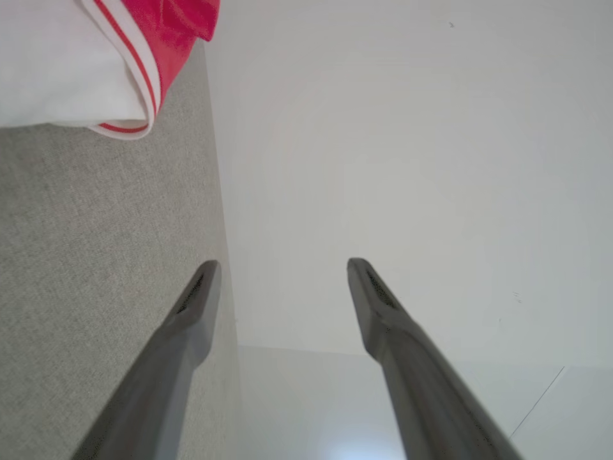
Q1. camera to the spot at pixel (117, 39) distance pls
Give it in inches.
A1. I'd say 4.6in.

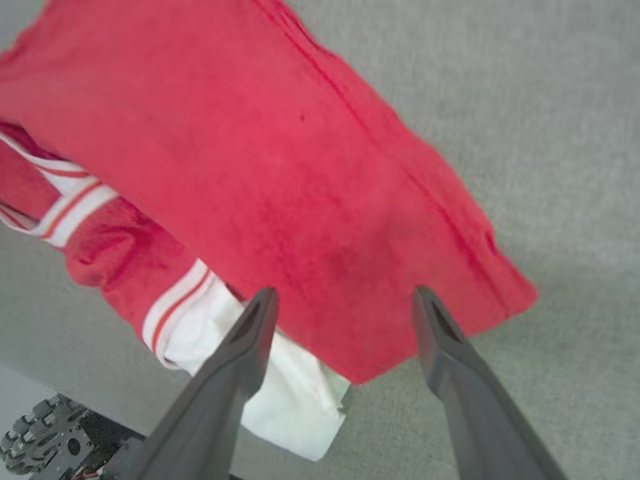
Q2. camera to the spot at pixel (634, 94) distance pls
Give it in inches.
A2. I'd say 5.5in.

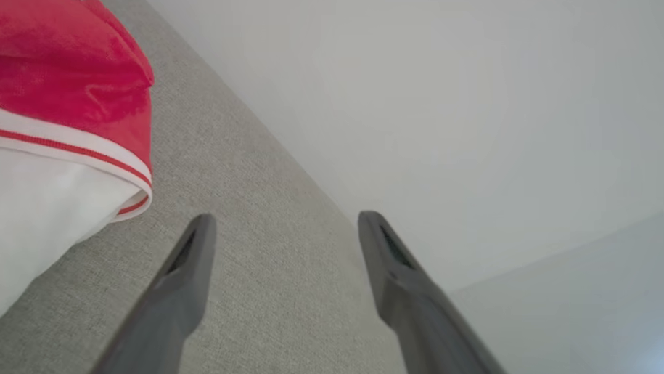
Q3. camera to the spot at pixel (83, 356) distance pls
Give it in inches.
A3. I'd say 5.9in.

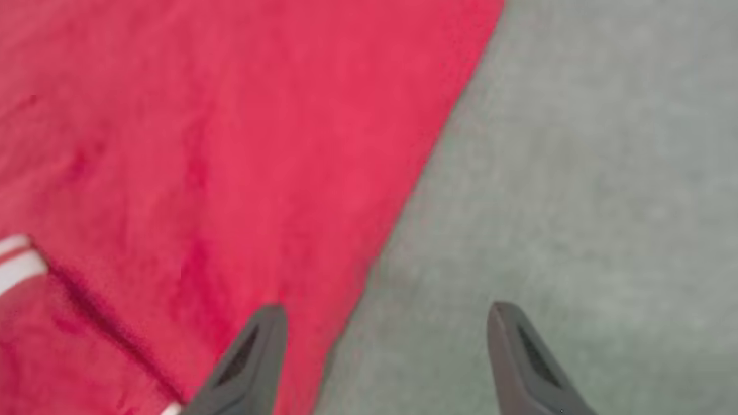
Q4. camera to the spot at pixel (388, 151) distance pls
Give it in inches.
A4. I'd say 7.2in.

